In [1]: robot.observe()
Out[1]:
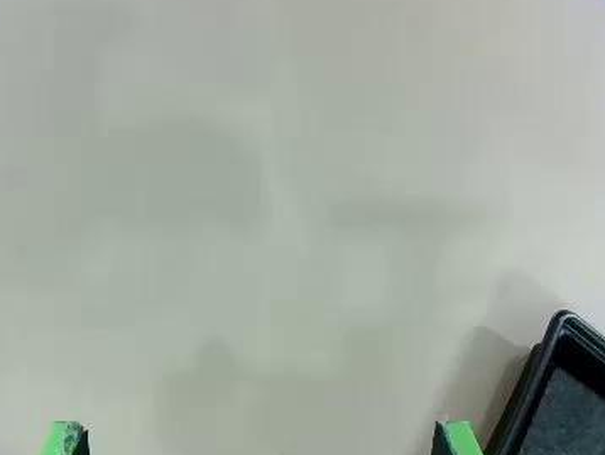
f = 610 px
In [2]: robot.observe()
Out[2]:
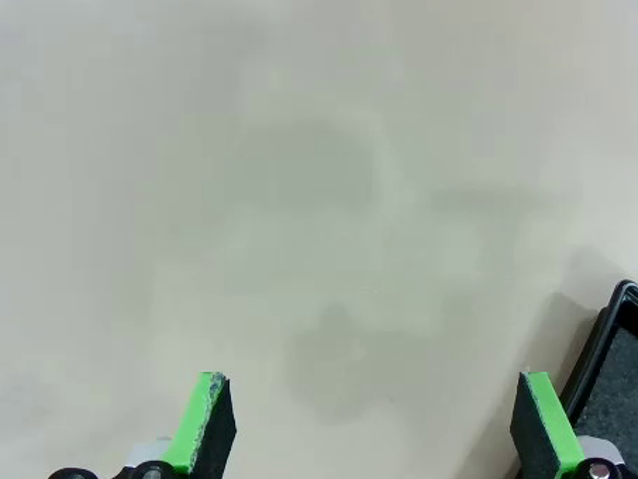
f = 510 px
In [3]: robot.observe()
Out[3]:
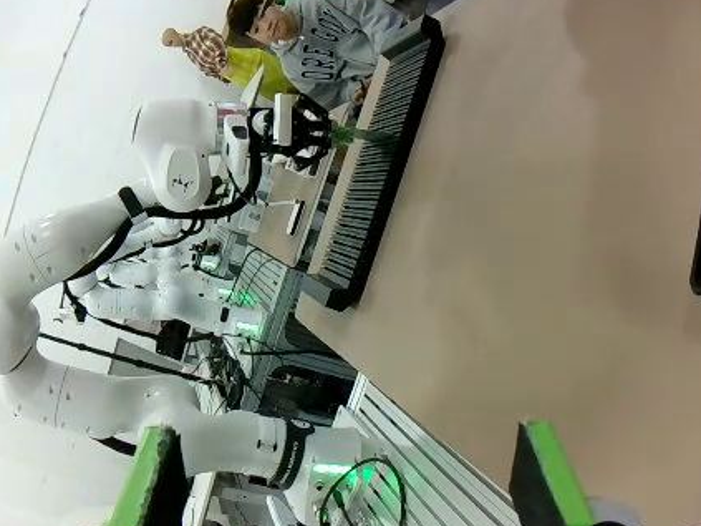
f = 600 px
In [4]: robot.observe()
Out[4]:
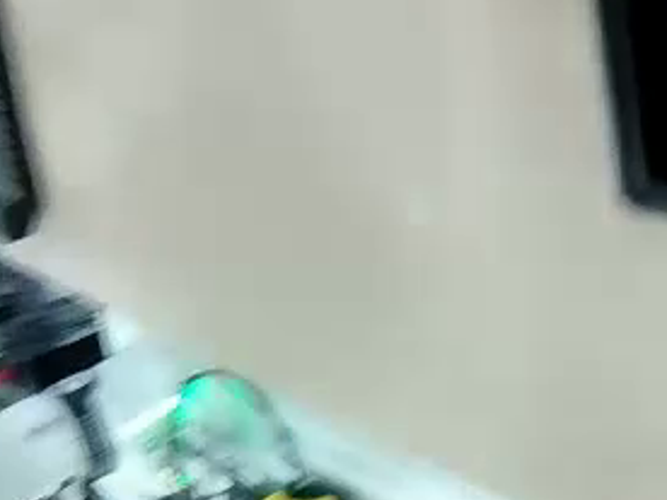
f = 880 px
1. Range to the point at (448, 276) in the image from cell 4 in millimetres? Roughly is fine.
406 mm.
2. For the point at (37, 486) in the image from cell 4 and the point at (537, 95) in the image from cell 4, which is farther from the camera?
The point at (37, 486) in the image from cell 4 is further.
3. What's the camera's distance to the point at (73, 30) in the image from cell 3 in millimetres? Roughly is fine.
4514 mm, roughly.
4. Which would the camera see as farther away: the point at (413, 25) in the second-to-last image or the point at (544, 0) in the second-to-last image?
The more distant is the point at (413, 25) in the second-to-last image.
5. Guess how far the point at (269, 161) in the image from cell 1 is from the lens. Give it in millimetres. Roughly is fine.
Approximately 270 mm.
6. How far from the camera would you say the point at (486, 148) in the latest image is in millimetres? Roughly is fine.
361 mm, roughly.
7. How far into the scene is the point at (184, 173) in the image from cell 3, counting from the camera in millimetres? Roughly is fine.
Somewhere near 887 mm.
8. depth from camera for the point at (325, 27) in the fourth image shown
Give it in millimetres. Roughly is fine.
Roughly 412 mm from the viewpoint.
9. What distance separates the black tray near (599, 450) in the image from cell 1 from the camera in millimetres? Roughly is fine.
I'd say 273 mm.
